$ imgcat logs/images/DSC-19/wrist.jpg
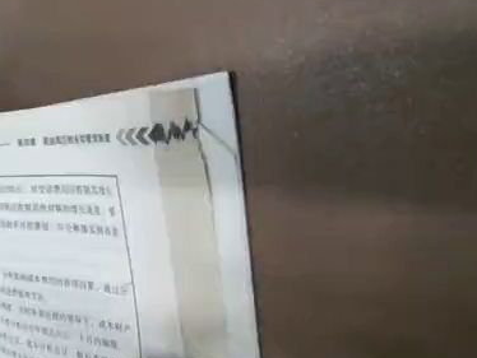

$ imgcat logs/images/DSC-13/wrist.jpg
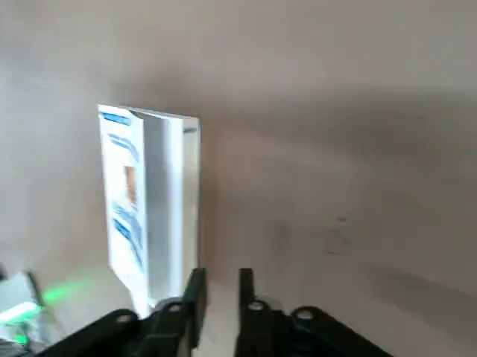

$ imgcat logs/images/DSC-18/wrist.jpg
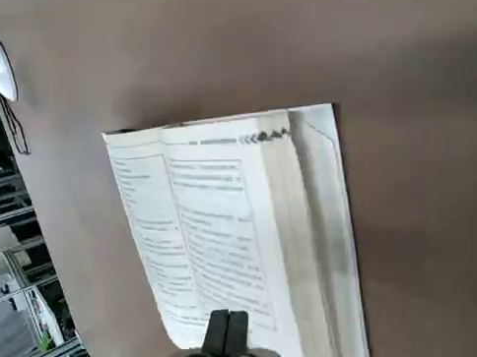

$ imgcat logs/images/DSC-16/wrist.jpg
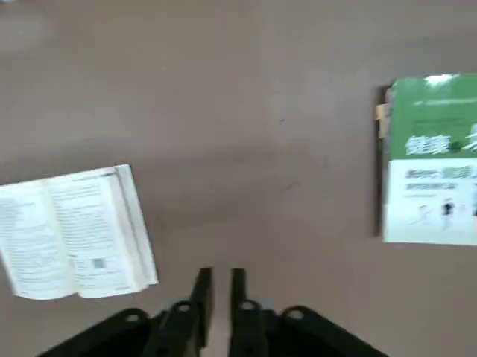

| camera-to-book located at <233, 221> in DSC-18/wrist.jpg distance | 269 mm |
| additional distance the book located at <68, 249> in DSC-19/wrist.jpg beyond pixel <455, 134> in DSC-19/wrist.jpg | 79 mm |
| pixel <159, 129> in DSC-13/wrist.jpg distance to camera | 272 mm |
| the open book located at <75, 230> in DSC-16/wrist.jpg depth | 542 mm |
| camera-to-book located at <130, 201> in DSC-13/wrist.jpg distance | 331 mm |
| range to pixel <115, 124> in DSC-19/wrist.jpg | 149 mm |
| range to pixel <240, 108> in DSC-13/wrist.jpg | 244 mm |
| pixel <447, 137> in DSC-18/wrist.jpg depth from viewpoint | 161 mm |
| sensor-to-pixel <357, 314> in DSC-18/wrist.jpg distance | 229 mm |
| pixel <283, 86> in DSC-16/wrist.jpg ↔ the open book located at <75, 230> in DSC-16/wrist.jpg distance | 459 mm |
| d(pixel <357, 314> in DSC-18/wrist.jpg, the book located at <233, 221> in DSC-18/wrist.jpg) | 102 mm |
